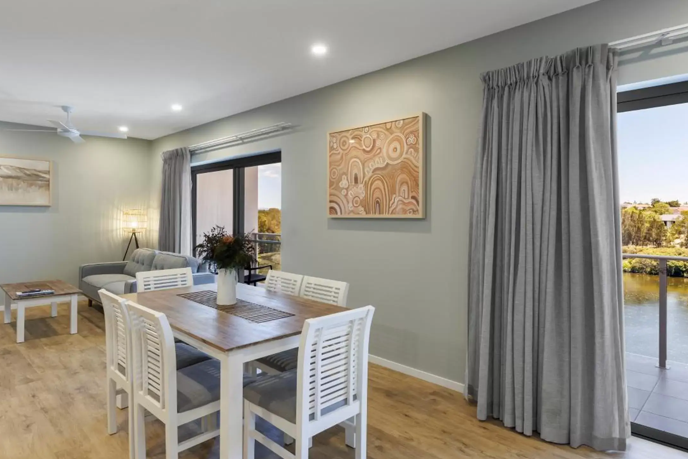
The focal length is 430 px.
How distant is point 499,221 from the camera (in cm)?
293

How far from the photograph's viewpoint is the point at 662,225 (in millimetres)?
2764

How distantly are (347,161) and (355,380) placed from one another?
2.30m

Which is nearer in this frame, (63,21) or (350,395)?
(350,395)

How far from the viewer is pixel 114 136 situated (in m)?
5.37

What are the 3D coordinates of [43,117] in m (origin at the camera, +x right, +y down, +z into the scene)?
(-3.83, -1.42, 5.43)

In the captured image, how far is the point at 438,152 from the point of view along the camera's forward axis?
342 cm

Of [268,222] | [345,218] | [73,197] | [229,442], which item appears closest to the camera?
[229,442]

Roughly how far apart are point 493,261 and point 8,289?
515 centimetres

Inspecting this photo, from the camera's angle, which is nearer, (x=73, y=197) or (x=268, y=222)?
(x=268, y=222)

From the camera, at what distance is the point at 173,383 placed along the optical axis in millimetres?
1942

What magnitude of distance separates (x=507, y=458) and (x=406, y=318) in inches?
54.3

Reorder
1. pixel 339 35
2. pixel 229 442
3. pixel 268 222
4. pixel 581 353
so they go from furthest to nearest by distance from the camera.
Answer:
pixel 268 222 → pixel 339 35 → pixel 581 353 → pixel 229 442

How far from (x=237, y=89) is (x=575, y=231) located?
3321 millimetres

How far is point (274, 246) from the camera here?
5.07 meters

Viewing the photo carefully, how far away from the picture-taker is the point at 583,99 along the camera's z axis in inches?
102

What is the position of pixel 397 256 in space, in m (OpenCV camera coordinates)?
(0.45, 0.23, 3.69)

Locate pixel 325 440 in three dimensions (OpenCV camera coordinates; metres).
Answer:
(-0.11, 1.26, 2.57)

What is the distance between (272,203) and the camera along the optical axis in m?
5.08

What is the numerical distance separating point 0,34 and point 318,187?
2713mm

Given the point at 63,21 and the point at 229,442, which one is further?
the point at 63,21

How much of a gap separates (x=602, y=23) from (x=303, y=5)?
5.85ft

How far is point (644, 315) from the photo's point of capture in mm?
3214
